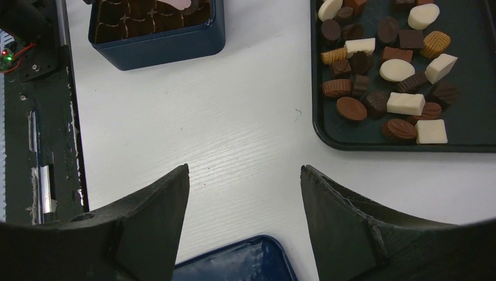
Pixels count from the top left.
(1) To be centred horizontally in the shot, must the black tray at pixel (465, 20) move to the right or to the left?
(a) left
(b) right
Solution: a
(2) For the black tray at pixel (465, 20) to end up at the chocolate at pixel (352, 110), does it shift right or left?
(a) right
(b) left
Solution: b
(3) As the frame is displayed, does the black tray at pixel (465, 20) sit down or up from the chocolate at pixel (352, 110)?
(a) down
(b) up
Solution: b
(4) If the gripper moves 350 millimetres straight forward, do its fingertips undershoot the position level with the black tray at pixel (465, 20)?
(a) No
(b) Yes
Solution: a
